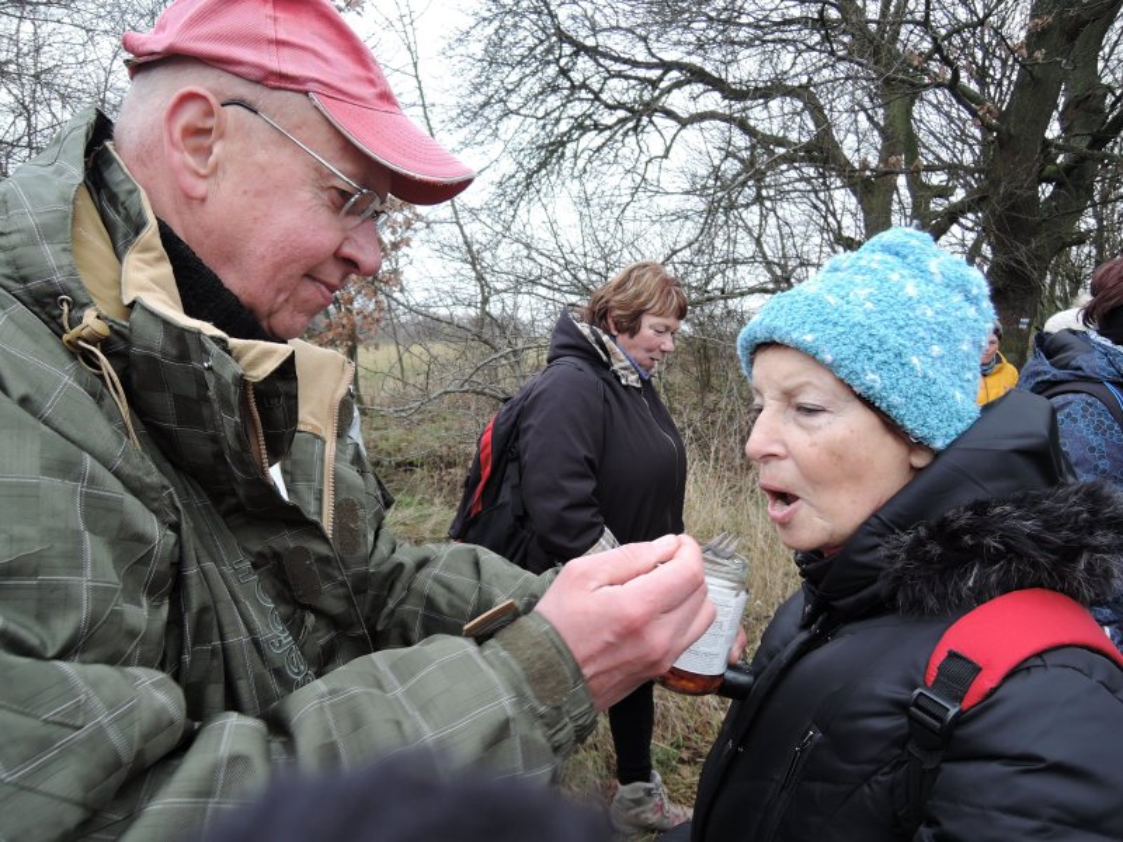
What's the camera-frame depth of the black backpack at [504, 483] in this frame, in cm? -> Depth: 164.5 centimetres.
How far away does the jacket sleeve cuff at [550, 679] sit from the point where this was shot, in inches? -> The jacket sleeve cuff at [550, 679] sits about 25.8 inches away.
